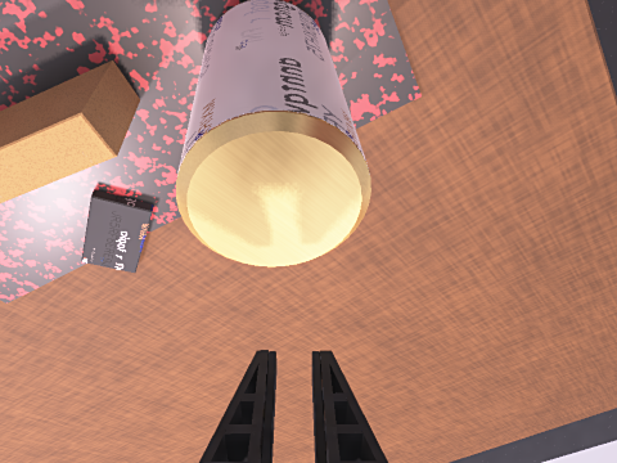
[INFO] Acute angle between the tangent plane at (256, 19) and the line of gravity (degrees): 0 degrees
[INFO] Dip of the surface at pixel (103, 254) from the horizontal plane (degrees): 0 degrees
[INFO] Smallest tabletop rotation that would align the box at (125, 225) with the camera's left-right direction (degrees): 65 degrees
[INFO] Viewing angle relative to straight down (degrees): 44 degrees
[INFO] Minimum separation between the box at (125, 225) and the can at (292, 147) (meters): 0.091m
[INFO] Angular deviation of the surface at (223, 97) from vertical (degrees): 0 degrees
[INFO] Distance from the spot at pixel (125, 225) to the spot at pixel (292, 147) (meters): 0.202m
